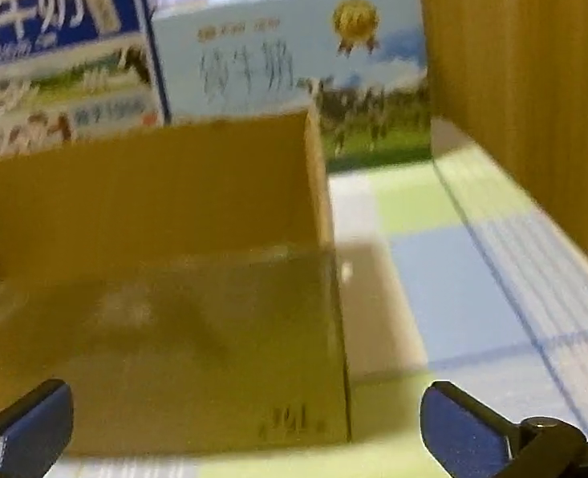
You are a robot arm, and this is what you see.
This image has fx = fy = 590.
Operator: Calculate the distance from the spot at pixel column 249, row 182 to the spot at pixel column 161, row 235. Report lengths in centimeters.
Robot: Around 8.9 centimeters.
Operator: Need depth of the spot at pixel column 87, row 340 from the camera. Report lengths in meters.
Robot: Around 0.283 meters.
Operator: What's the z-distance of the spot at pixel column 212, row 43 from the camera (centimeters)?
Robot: Around 57.5 centimeters.
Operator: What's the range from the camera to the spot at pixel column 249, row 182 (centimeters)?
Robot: Around 47.1 centimeters.
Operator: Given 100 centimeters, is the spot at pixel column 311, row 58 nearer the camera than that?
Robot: Yes.
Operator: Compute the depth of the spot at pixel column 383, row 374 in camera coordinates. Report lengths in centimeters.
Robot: Around 37.7 centimeters.
